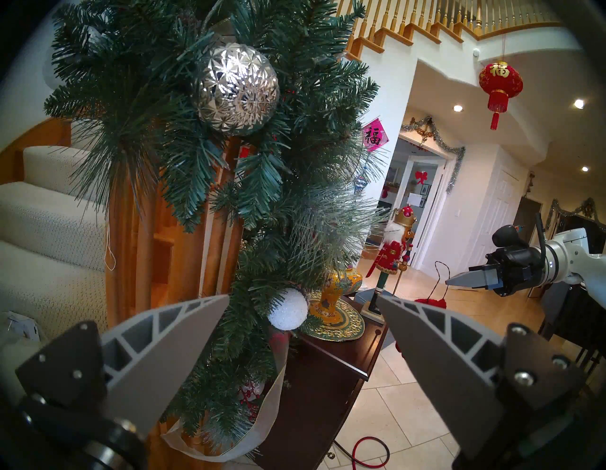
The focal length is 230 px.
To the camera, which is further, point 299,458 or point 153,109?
point 299,458

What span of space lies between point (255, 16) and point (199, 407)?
53.0 cm

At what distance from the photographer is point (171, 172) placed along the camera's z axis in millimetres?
209

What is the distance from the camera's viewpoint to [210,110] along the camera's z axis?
0.556ft

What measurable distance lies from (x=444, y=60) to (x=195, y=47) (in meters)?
2.631

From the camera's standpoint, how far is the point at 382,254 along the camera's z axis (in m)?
0.698

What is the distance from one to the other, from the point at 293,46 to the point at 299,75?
37mm

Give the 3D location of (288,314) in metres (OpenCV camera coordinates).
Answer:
(-0.021, 0.123, 0.356)

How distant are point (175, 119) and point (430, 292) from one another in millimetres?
3680

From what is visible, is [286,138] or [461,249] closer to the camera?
[286,138]

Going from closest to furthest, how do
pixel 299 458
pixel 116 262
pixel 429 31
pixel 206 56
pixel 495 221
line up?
pixel 206 56 < pixel 116 262 < pixel 299 458 < pixel 429 31 < pixel 495 221

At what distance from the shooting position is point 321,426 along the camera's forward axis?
0.572 m

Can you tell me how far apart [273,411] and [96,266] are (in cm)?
89.5

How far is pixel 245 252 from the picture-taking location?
0.883 ft

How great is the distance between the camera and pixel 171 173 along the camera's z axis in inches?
8.25

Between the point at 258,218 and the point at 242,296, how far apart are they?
12.4cm

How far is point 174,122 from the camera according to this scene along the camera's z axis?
19.2cm

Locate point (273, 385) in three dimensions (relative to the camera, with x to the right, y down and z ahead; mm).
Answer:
(-49, 255, 372)

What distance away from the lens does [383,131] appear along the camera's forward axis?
1.859 m

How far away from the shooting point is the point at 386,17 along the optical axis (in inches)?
63.41

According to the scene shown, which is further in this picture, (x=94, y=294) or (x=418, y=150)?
(x=418, y=150)

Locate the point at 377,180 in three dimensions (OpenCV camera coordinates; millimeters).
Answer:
(661, -483, 1985)

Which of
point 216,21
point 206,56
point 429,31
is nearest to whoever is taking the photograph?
point 206,56
